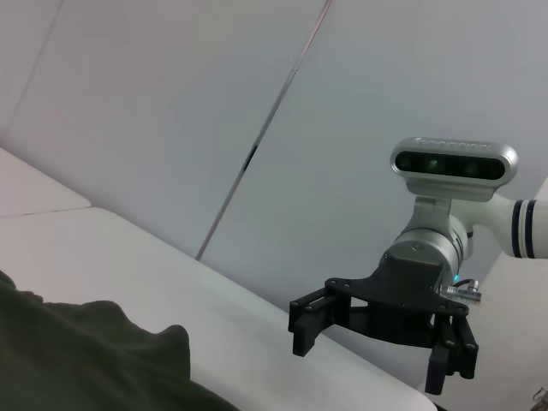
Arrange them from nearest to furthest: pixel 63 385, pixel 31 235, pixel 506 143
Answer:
pixel 63 385 → pixel 31 235 → pixel 506 143

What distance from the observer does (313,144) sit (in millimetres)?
783

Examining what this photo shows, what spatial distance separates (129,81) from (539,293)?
2.774ft

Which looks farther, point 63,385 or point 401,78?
point 401,78

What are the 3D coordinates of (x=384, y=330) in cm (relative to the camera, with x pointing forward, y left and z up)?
(39.1, -8.7, -9.1)

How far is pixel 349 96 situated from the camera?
772 millimetres

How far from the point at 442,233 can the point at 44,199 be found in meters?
0.53

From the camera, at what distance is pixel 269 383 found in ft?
1.77

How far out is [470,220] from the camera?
1.725 feet

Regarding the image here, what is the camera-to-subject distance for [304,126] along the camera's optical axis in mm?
784

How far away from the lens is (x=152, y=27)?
806 millimetres

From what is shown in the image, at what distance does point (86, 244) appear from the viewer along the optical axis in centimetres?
64.7

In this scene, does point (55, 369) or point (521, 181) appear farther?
point (521, 181)

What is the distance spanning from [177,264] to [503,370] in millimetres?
698

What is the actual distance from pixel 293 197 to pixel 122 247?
0.26 meters

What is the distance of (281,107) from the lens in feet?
2.58

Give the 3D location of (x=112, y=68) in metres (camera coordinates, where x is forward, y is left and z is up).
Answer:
(0.819, 0.242, 0.217)

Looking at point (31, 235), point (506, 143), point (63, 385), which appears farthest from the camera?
point (506, 143)

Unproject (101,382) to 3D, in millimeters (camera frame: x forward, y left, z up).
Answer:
(380, 120, -126)

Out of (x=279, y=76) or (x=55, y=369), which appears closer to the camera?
(x=55, y=369)

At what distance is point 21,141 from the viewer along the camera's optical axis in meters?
0.85

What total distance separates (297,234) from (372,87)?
243mm

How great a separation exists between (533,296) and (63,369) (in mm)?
919
